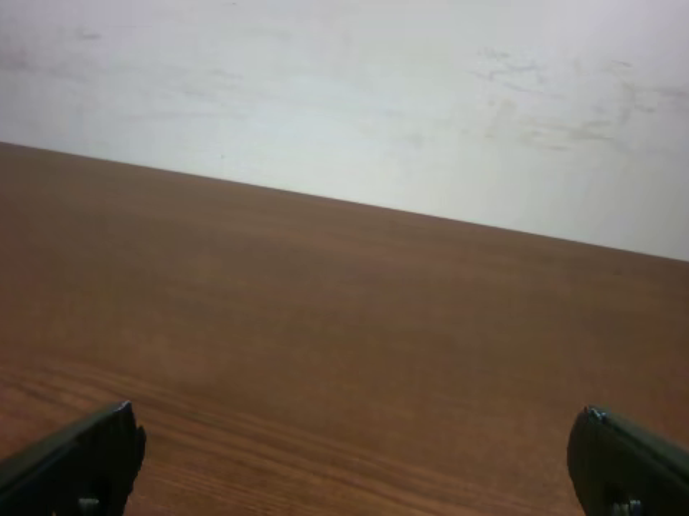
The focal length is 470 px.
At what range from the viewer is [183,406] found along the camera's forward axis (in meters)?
0.316

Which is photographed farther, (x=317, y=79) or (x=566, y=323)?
(x=317, y=79)

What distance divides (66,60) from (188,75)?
186 millimetres

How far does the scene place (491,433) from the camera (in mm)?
315

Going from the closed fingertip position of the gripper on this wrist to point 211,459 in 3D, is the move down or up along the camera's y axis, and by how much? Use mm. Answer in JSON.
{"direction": "down", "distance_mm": 87}

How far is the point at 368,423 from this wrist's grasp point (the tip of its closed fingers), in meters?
0.234

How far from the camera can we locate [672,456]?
68 millimetres

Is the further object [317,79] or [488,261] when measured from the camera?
[317,79]

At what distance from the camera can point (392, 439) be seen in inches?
11.98

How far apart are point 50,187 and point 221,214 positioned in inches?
9.37

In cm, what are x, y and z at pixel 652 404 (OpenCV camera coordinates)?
(23.6, 11.3, 34.8)

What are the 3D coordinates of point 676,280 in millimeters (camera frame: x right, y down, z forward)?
(386, 26, 528)

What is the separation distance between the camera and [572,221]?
0.585 m

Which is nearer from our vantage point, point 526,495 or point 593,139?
point 526,495

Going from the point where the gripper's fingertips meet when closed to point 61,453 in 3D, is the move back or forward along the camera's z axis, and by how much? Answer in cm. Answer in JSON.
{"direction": "back", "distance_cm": 2.3}

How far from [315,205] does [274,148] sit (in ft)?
0.316

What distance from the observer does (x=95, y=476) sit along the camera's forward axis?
8.0 centimetres

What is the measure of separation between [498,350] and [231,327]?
0.745 ft

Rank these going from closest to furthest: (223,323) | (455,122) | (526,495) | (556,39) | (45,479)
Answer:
(45,479) < (526,495) < (223,323) < (556,39) < (455,122)

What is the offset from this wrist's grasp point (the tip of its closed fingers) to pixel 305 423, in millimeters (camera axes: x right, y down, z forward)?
(-28, 76, 216)

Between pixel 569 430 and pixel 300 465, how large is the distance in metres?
0.188

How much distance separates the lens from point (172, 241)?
0.514 metres

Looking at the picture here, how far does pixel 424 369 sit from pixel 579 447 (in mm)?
280

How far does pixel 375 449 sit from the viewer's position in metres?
0.297

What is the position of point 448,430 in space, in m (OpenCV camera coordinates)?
(0.071, 0.117, 0.314)

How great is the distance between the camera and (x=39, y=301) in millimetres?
404

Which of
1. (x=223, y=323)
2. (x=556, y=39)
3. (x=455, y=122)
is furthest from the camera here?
(x=455, y=122)
